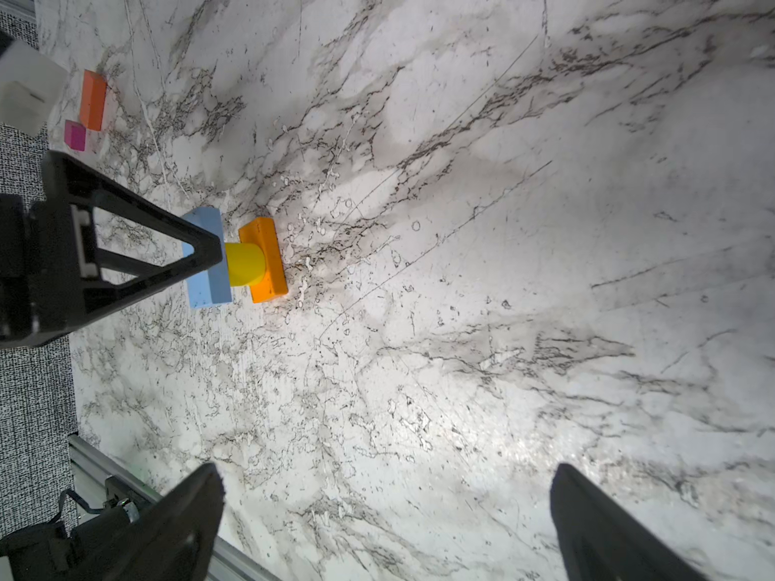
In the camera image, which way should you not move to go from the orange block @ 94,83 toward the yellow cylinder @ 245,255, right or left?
left

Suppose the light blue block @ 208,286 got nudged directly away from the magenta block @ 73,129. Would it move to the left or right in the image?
right

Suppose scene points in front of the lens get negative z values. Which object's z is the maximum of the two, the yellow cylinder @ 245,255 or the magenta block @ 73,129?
the yellow cylinder

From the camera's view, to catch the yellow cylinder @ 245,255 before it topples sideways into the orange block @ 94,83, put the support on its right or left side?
left

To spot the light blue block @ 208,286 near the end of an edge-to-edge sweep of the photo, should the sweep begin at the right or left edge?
right

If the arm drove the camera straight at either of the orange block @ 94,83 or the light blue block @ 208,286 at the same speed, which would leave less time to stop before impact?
the light blue block

